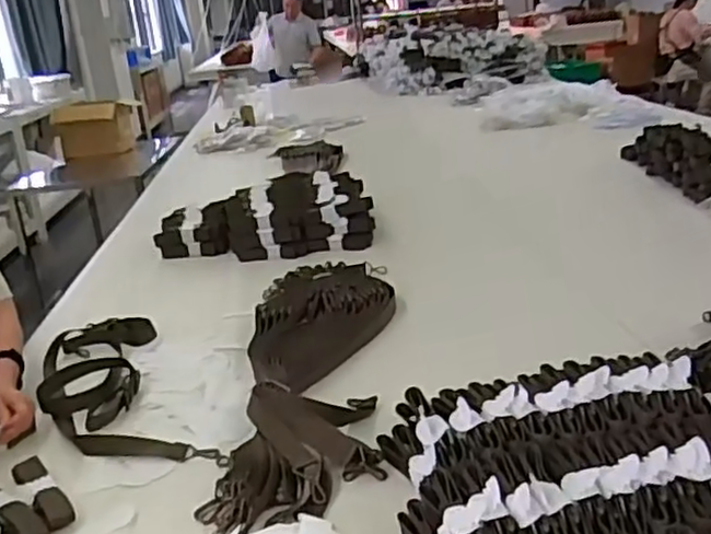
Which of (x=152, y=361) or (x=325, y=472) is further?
(x=152, y=361)

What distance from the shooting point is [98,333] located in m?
1.59

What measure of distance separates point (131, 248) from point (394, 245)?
77.8 centimetres

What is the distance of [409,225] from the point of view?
7.645 ft

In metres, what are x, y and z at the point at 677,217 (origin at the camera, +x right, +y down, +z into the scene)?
(0.877, -0.135, 1.988)

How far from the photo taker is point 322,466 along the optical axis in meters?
1.07

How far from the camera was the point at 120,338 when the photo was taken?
1.57 metres

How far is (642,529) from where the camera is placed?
804mm

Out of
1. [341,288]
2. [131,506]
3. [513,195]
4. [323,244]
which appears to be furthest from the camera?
[513,195]

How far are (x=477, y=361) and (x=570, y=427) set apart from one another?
28.1cm

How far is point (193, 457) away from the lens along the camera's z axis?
3.777 feet

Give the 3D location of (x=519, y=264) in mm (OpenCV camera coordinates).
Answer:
(402, -7, 1797)

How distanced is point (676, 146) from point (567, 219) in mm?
473

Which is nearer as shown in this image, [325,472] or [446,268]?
[325,472]

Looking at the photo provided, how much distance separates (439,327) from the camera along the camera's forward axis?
1.46 metres

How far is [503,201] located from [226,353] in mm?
1277

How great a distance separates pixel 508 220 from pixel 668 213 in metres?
0.46

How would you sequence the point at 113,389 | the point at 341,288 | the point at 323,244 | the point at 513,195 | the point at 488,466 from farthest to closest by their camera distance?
the point at 513,195, the point at 323,244, the point at 341,288, the point at 113,389, the point at 488,466

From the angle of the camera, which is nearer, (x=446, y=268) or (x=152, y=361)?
(x=152, y=361)

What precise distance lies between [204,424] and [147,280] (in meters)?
0.75

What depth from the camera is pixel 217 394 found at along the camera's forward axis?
1.33 m

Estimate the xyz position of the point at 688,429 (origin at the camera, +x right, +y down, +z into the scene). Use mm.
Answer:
(433, 211, 949)

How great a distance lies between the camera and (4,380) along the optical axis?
4.173ft
